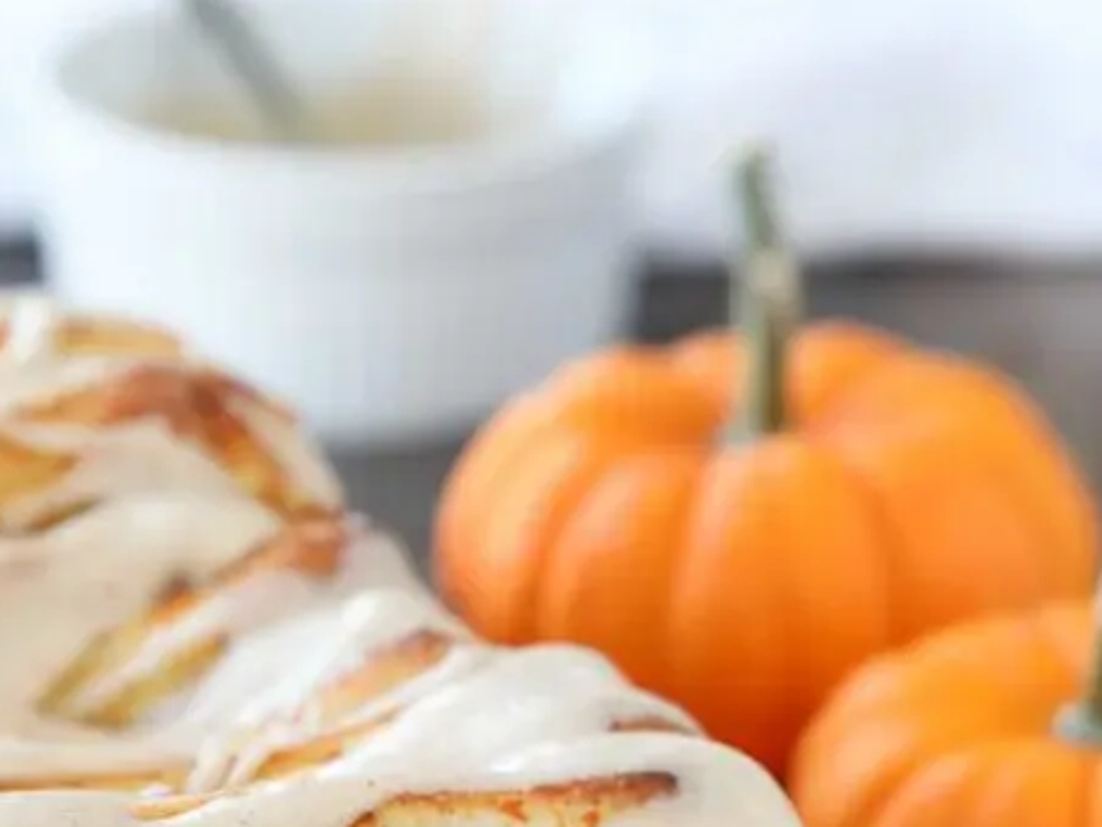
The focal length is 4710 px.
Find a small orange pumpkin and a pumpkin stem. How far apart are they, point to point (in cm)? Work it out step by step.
Small orange pumpkin: pixel (760, 504), depth ≈ 61.2 cm
Pumpkin stem: pixel (760, 298), depth ≈ 61.3 cm
Difference in the image plane ≈ 2.7 cm
Depth difference = 61.3 - 61.2 = 0.1 cm
Straight-line distance = sqrt(difference in the image plane^2 + depth difference^2) = sqrt(2.7^2 + 0.1^2) = 2.7 cm
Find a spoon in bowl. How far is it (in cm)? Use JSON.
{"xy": [211, 6], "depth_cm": 71.6}
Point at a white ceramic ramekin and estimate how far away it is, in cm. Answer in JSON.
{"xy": [354, 223], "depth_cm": 67.7}
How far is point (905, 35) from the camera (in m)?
0.781
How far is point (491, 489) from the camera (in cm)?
63.9
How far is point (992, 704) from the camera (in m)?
0.569
